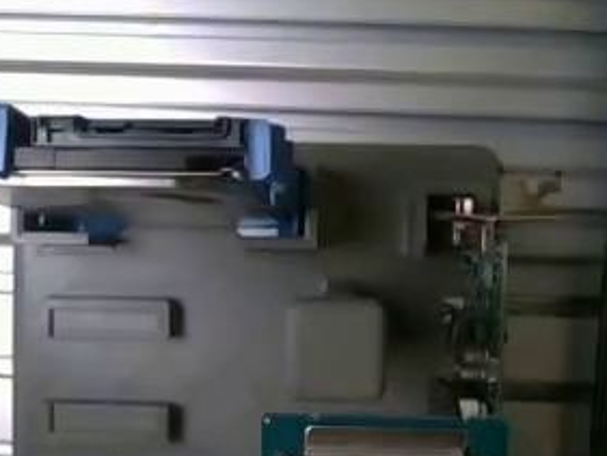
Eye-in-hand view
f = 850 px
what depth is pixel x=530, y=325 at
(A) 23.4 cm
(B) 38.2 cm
B
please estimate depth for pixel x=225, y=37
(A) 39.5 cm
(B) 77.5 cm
A
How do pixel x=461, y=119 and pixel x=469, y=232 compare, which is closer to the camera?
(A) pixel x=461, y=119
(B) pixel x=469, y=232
B
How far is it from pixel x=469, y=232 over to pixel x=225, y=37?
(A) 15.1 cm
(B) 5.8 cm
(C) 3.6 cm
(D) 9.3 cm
A
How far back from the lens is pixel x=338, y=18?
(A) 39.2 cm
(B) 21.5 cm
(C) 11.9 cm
A
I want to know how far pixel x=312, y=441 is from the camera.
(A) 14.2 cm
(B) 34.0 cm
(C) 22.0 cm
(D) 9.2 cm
A
